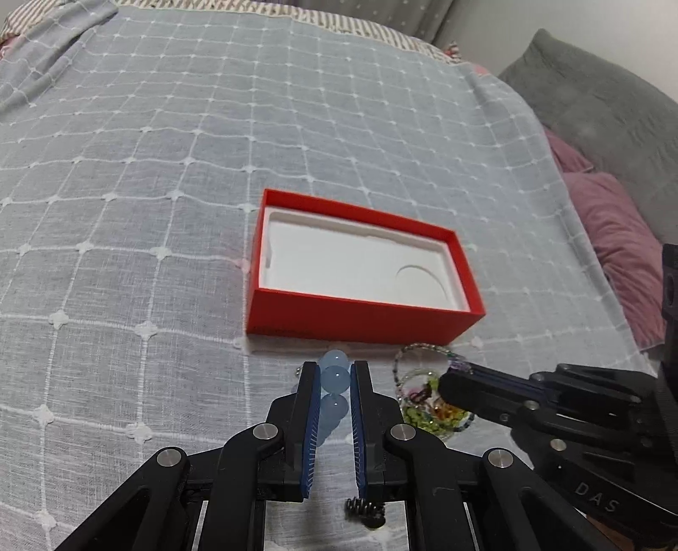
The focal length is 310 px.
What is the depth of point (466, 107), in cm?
67.7
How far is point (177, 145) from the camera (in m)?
0.31
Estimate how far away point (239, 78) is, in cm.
49.6
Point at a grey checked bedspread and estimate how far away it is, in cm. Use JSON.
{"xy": [147, 129], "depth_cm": 31.8}
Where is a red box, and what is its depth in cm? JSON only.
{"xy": [279, 313], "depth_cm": 19.6}
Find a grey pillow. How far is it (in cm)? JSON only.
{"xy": [573, 108], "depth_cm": 85.9}
